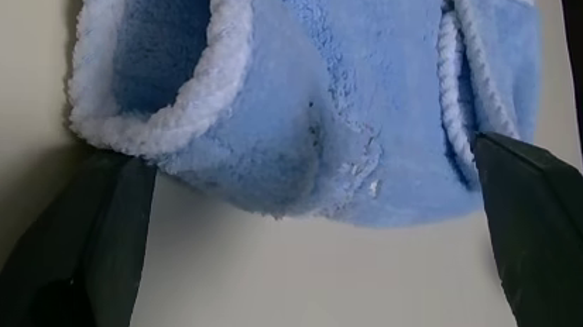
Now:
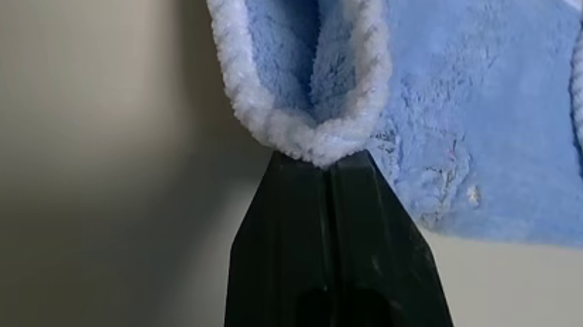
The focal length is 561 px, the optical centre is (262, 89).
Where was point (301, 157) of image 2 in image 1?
on the gripper
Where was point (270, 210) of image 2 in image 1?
on the gripper
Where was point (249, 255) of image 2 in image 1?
on the gripper
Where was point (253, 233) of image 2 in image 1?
on the gripper
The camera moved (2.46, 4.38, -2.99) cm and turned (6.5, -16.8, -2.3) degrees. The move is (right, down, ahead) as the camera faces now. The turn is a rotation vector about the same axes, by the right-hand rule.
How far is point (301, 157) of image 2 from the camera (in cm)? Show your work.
Match in image 1: it moves with the camera, so can't triangulate
Depth ≈ 10.4 cm
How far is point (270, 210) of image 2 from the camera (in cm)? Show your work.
Match in image 1: it moves with the camera, so can't triangulate
Depth ≈ 9.1 cm
